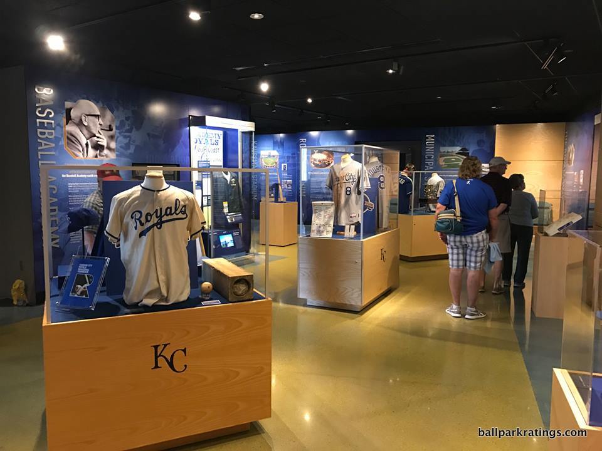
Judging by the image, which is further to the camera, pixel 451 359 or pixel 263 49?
pixel 263 49

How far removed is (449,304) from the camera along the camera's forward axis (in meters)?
5.47

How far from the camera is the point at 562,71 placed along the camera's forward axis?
618cm

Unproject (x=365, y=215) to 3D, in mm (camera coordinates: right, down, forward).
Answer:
(702, -113, 5105)

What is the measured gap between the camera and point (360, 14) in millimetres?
3992

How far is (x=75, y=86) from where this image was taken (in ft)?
18.4

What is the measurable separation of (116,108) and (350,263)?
12.0 ft

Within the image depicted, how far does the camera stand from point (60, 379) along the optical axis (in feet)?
7.27

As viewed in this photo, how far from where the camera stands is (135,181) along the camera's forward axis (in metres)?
2.58

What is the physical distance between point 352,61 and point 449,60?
117 cm

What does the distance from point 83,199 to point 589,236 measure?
2.83 m

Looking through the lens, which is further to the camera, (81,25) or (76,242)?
(81,25)

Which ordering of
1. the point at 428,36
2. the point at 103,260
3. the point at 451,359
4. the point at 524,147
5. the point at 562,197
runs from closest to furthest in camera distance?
the point at 103,260, the point at 451,359, the point at 428,36, the point at 562,197, the point at 524,147

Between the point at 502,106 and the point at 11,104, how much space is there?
8.54m

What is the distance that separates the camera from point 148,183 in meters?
2.48

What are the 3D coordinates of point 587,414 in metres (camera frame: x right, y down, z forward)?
(0.90, 0.60, 1.47)

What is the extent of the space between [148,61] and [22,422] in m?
4.01

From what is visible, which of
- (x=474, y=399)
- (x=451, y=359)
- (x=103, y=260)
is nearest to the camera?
(x=103, y=260)

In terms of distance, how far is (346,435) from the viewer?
8.92ft

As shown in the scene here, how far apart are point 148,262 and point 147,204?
0.30 metres

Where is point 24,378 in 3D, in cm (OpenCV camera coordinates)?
(-203, 113, 345)

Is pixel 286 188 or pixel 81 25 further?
pixel 286 188

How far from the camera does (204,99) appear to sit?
24.5 ft
